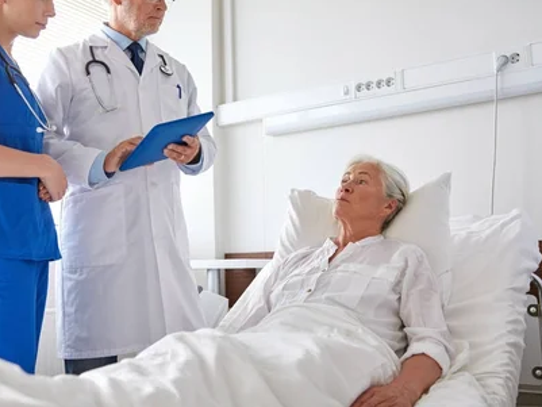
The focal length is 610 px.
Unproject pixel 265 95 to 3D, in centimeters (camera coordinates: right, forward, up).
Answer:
(-3, 279, 50)

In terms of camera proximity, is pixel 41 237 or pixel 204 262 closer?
pixel 41 237

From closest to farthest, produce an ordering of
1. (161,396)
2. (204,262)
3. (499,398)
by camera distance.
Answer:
(161,396) < (499,398) < (204,262)

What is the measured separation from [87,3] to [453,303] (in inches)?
92.0

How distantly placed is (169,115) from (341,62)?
3.57 ft

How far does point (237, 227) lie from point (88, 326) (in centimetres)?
137

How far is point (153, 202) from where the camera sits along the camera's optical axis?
1637 mm

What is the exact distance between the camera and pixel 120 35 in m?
1.72

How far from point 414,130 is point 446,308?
3.11 ft

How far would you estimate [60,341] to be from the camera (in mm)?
1548

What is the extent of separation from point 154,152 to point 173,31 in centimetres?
182

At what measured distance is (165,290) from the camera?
160cm

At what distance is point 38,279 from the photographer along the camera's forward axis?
1323mm

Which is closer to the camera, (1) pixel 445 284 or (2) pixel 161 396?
(2) pixel 161 396

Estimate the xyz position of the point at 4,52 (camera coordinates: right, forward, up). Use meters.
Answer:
(-0.59, 1.30, 0.33)

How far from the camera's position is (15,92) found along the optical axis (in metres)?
1.28

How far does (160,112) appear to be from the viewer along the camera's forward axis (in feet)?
5.67

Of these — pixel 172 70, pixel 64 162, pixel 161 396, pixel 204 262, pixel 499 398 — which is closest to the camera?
pixel 161 396

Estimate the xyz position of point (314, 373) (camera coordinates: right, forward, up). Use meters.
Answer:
(0.07, 1.00, -0.27)

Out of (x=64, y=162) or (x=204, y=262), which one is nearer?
(x=64, y=162)

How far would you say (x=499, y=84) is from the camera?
2.19 m

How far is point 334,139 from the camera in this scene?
2.56m

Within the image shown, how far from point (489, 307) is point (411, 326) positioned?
32cm
